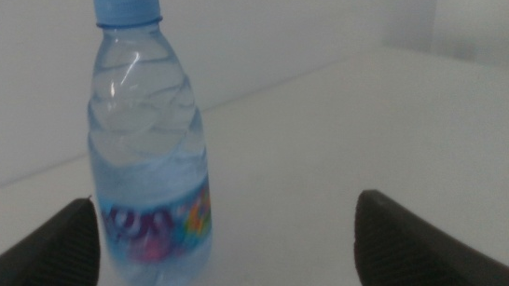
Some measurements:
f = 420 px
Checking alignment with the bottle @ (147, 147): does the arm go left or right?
Left
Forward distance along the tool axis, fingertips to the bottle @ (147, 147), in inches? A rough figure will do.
4 in
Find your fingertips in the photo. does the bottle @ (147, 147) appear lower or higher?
Higher
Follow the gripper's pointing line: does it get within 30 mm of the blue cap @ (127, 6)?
No
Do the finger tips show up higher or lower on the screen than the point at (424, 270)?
Higher
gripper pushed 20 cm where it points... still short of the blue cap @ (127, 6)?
No
